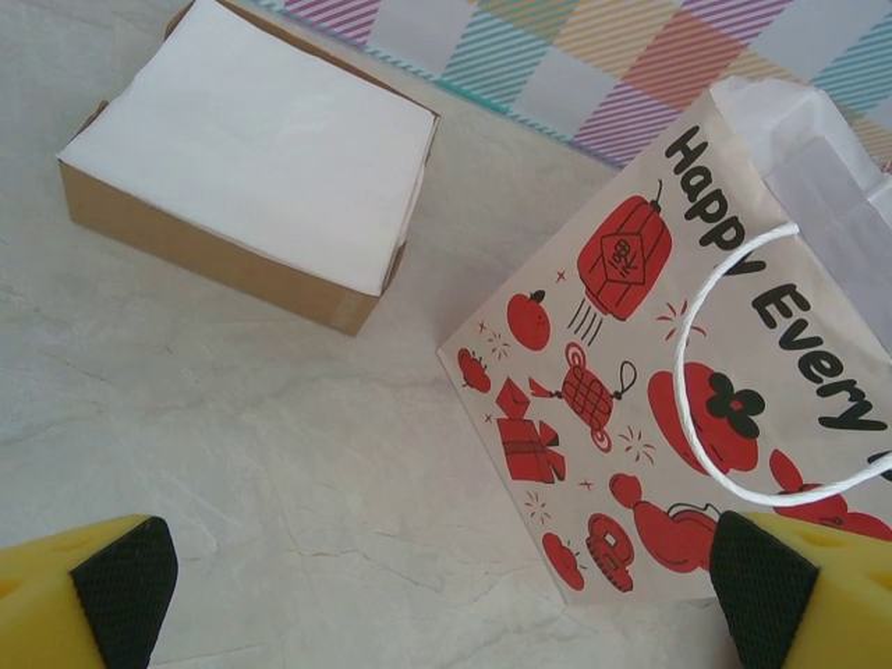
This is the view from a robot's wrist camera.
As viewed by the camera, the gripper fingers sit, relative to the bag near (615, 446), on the left.
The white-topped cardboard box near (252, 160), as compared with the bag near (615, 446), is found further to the left in the image.
